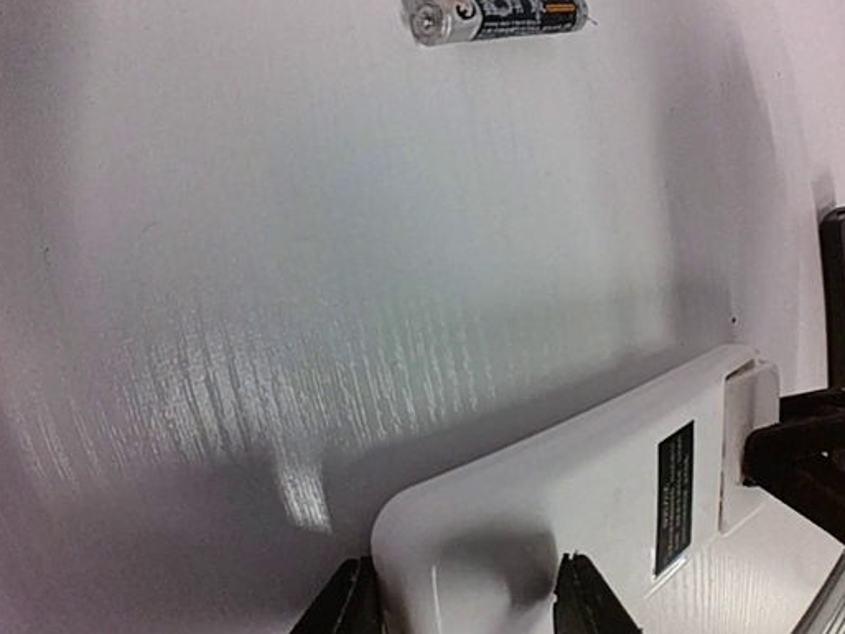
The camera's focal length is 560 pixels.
**Question:** How far ahead along the tool axis is the battery at (493,13) from the TCP?
**Answer:** 5.0 centimetres.

**Question:** Question for the scene: gripper goes 2 centimetres ahead in its facing direction — is the black label at (676,447) still beyond it? Answer yes or no.
**Answer:** Yes.

**Question:** to point at the battery at (493,13) how must the gripper move in left right and up down
**Answer:** Right: 0.5 centimetres and up: 9.4 centimetres.

**Question:** Does reaching the black label at (676,447) mean moving the hand left or right?
**Answer:** Right.

